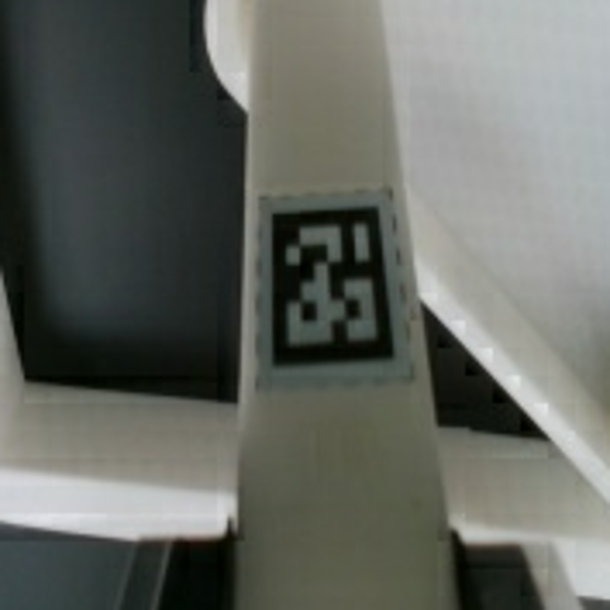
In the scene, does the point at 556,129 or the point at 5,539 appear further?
the point at 5,539

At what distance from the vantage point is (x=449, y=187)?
0.658ft

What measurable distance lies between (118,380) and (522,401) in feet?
0.560

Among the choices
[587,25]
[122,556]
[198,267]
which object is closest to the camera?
[587,25]

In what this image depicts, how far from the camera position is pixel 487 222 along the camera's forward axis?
0.205 meters

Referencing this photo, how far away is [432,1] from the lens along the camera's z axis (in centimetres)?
17.7

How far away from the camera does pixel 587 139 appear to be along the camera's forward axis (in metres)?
0.191

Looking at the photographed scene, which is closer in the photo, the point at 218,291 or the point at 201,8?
the point at 201,8

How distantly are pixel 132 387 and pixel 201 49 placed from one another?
10.2cm

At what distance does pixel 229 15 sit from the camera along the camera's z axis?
0.154 metres

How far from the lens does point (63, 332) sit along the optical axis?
0.788 ft

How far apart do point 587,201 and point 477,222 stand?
39mm

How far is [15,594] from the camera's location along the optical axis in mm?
312

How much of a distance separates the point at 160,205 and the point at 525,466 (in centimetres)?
16.6

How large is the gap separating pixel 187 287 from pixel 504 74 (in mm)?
131

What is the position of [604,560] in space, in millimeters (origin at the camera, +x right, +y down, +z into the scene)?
(122, 59, 224)

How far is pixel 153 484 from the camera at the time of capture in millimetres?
229

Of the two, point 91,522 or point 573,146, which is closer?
point 573,146

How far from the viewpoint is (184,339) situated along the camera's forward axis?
23.8 centimetres

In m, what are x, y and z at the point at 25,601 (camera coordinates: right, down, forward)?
(-0.159, 0.095, 0.313)

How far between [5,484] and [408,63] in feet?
0.625

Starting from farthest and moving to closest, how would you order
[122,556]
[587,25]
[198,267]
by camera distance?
[122,556], [198,267], [587,25]

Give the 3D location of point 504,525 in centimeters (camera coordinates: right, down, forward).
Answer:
(8.2, 5.1, 22.5)
